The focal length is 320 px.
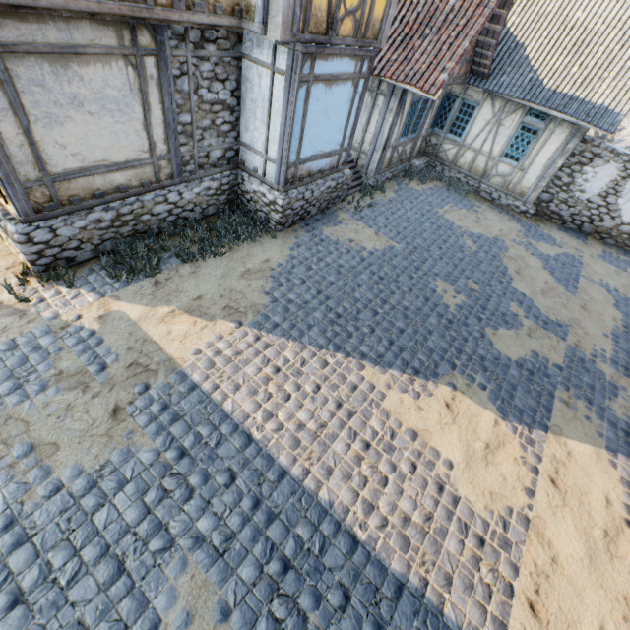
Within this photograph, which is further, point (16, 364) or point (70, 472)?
point (16, 364)

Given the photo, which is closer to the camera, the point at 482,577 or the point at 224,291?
the point at 482,577

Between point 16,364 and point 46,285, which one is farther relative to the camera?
point 46,285

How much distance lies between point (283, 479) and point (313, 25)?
26.8 ft

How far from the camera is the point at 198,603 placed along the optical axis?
11.6 ft

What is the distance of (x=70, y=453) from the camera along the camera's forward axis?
425 cm

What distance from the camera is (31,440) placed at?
425cm

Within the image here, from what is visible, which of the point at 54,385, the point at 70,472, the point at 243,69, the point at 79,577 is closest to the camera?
the point at 79,577

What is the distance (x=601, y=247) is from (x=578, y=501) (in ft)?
38.1

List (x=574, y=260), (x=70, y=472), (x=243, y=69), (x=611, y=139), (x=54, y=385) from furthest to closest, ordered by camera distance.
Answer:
(x=611, y=139) > (x=574, y=260) > (x=243, y=69) > (x=54, y=385) > (x=70, y=472)

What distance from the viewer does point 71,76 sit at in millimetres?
4918

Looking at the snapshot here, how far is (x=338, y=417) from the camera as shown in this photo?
5367 mm

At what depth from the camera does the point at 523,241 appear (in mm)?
11406

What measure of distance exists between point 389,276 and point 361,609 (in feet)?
21.8

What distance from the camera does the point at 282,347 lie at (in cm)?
611

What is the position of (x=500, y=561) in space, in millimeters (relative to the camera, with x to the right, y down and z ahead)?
(2598, 3452, 4410)

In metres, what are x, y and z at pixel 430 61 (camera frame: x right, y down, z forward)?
(3.28, -7.18, 8.92)

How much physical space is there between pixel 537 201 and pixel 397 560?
14.3 metres

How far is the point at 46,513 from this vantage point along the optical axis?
149 inches

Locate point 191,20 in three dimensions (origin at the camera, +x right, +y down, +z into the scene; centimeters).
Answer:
(-203, -486, 519)

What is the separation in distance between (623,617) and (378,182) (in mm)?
11942

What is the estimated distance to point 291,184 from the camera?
8250 millimetres

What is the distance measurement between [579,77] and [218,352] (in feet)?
48.1
